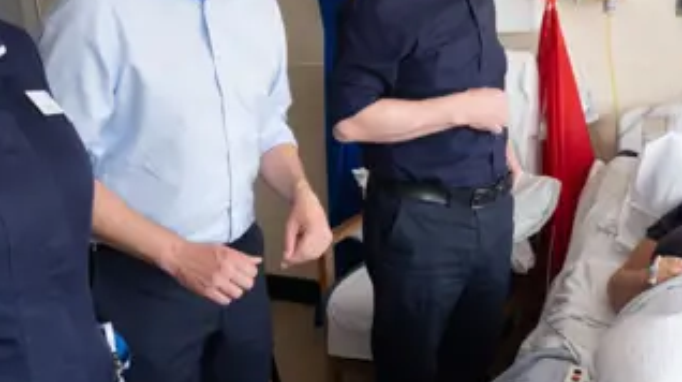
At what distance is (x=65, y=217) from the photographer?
3.21 feet

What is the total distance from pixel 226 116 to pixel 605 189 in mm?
1411

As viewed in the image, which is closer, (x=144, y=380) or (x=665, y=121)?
(x=144, y=380)

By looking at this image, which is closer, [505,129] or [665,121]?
[505,129]

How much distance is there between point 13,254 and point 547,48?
196 cm

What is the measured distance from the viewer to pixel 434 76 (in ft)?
5.49

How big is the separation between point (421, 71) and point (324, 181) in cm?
159

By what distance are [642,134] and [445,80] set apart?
115 centimetres

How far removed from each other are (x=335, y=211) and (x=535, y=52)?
0.97 m

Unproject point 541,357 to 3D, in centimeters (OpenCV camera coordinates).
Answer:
(44, 36, 164)

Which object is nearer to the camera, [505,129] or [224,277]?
[224,277]

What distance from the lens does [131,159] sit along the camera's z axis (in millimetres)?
1292

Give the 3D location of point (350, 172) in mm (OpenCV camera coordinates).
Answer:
(41, -71, 2874)

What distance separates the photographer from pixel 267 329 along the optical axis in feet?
4.95

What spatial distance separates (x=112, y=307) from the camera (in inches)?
53.3

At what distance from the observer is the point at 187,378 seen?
1394mm

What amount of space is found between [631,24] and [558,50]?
28 centimetres

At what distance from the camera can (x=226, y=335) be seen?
144 centimetres

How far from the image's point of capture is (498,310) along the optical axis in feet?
6.35

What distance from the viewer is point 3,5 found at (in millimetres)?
3551

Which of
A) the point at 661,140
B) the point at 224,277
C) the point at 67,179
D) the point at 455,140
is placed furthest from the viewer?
the point at 661,140

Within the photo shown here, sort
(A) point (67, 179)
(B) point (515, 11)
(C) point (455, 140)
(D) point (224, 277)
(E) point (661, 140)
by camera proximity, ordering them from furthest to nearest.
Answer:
(B) point (515, 11)
(E) point (661, 140)
(C) point (455, 140)
(D) point (224, 277)
(A) point (67, 179)

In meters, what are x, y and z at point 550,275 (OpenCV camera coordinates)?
(0.72, 0.29, 2.58)
